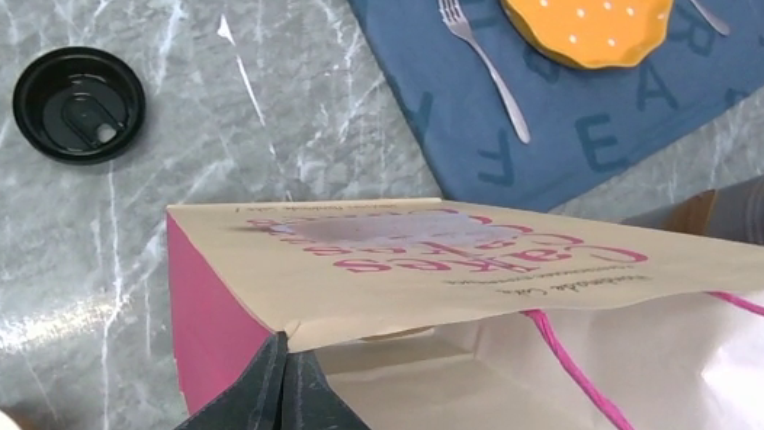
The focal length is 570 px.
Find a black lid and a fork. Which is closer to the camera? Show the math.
Black lid: pixel (77, 100), depth ≈ 41.7 cm
Fork: pixel (449, 3), depth ≈ 51.0 cm
Depths: 41.7 < 51.0
Closer: black lid
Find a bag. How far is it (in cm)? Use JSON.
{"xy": [607, 362], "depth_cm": 27.1}
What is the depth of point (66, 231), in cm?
40.7
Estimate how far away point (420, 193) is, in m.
0.482
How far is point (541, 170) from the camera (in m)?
0.511
